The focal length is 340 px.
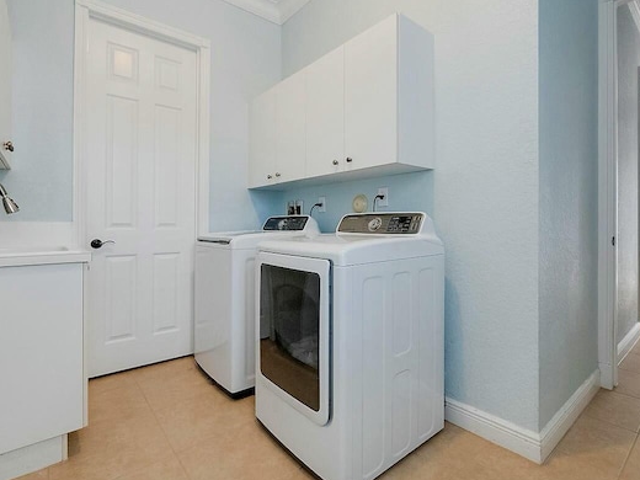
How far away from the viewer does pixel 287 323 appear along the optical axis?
1.52m

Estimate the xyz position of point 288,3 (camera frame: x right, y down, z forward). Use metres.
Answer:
(-0.26, -2.02, 2.84)

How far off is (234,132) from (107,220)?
1147 millimetres

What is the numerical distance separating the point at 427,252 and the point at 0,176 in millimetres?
2353

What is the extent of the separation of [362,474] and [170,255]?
196 centimetres

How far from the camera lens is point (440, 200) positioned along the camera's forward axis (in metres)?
1.79

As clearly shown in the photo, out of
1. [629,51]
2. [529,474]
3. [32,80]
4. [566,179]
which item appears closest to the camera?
[529,474]

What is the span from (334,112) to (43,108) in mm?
1727

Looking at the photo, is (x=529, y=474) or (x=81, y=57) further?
(x=81, y=57)

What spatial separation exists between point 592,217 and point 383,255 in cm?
149

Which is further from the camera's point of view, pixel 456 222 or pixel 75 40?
pixel 75 40

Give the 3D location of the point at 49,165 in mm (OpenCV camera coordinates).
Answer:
(-1618, -452, 2093)

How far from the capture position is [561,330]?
1.61 m

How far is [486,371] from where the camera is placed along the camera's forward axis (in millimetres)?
1601

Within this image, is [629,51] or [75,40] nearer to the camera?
[75,40]

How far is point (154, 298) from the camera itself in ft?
8.24

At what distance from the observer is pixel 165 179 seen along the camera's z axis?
2536 mm

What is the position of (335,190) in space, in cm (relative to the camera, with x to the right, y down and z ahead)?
(12, -37, 250)

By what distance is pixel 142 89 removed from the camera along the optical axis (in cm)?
243

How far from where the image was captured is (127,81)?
2.37m

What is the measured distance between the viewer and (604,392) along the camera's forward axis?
198 centimetres

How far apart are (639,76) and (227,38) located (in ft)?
11.6

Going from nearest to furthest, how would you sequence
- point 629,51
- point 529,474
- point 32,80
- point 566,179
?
point 529,474 → point 566,179 → point 32,80 → point 629,51
